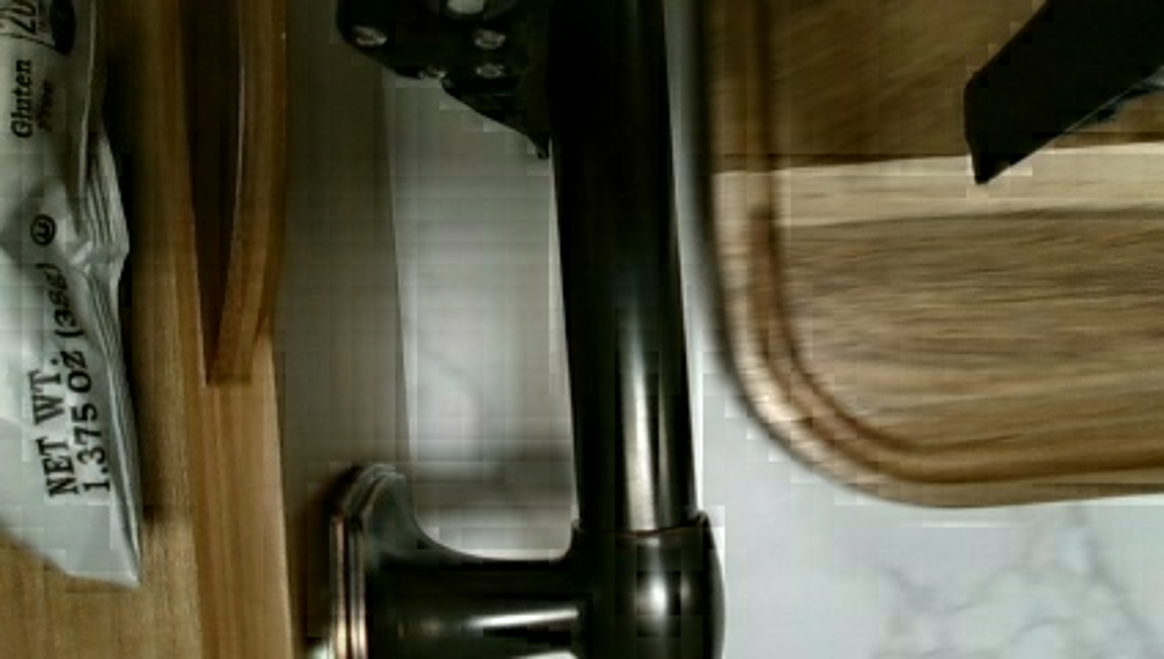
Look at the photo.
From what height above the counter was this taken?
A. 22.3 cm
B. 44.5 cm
A
